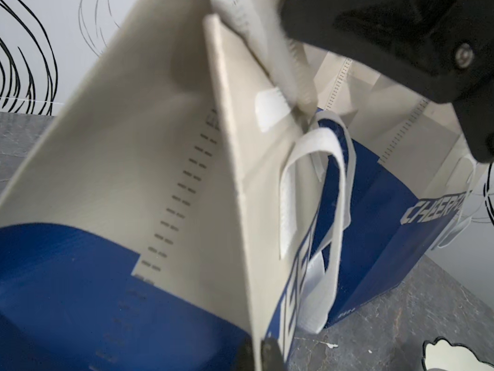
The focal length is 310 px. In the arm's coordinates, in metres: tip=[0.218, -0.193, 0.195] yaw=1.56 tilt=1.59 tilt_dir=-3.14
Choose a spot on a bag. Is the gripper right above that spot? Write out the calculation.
Bag: pixel (139, 256)
Going straight down, the gripper lands at: (257, 350)
Offset right in the image ≈ -0.042 m
Offset up in the image ≈ 0.015 m
Image right, in the arm's axes = (cos(yaw), sin(yaw)) = (cos(1.56), sin(1.56)) = (0.011, 1.000)
Image up, in the arm's axes = (-sin(yaw), cos(yaw)) = (-1.000, 0.011)
Move = offset right · image right + offset up · image up = -0.042 · (0.011, 1.000) + 0.015 · (-1.000, 0.011) = (-0.015, -0.042) m
Target = tip + move = (0.218, -0.193) + (-0.015, -0.042) = (0.203, -0.235) m
Length of the move = √((-0.015)² + (-0.042)²) = 0.045 m
Lined up (within 0.02 m)? 0.045 ≥ 0.02, so no
